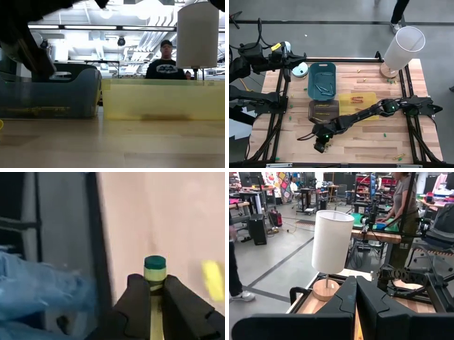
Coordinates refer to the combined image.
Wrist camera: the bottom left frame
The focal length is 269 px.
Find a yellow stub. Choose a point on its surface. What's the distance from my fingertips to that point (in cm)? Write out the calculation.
Where the fingertips would meet: at (161, 288), depth: about 10.9 cm
Yellow stub: at (214, 279), depth: about 16.3 cm
Ahead = object depth - fingertip depth = 16.3 - 10.9 = 5.4 cm
Right of the fingertips: about 3.7 cm
Down from the fingertips: about 0.4 cm
Total distance = sqrt(ahead^2 + right^2 + down^2) = sqrt(5.4^2 + 3.7^2 + 0.4^2) = 6.6 cm
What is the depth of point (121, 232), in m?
0.224
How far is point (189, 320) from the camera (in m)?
0.069
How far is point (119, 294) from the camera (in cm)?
21.8
